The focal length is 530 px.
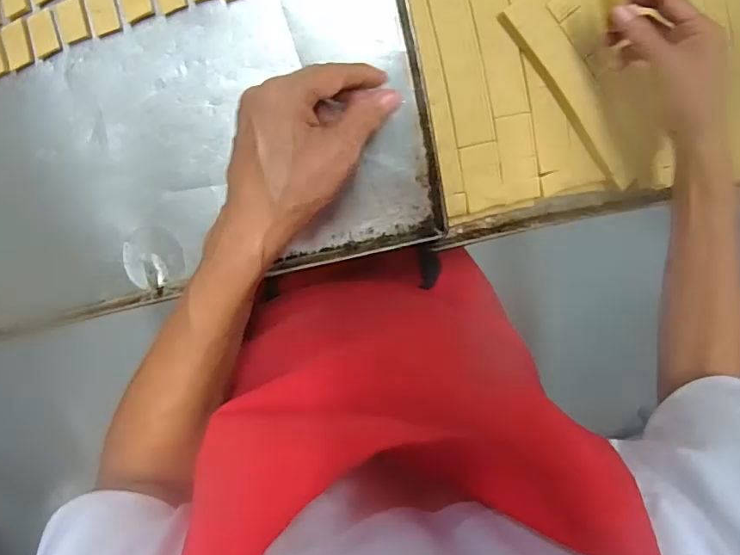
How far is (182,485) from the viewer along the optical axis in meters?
0.308

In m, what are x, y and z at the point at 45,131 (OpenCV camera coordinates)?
(-0.260, -0.125, 0.361)

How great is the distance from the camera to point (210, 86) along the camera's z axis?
37.6 centimetres

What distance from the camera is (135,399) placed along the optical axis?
0.325 meters

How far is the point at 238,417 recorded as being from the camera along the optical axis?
29.8 cm

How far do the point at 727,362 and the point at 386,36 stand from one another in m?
0.377

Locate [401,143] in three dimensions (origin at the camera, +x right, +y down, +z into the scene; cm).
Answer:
(2.5, -10.5, 40.6)

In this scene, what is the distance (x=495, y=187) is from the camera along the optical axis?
47.7cm

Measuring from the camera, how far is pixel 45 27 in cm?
33.3

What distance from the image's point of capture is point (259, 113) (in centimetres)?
29.5

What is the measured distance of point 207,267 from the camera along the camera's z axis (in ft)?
1.027

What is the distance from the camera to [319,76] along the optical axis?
30.4cm

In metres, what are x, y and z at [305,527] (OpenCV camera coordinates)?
(-0.027, 0.108, 0.211)
